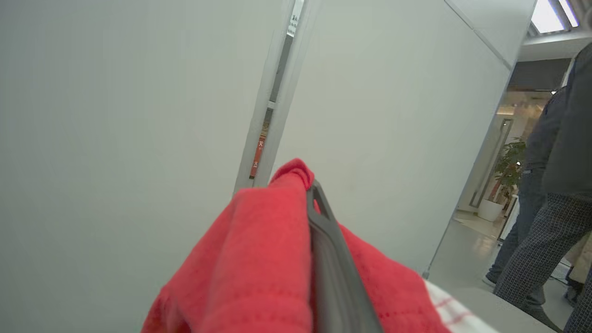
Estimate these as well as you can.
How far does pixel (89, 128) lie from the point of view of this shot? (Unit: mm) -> Around 420 mm.
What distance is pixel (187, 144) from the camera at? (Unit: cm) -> I'd say 50.5 cm.
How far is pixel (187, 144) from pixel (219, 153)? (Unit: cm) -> They're about 7.3 cm apart.
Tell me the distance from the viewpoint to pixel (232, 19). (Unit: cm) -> I'd estimate 46.4 cm.
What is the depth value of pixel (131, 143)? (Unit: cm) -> About 45.8 cm from the camera.
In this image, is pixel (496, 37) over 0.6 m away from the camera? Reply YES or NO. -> YES.
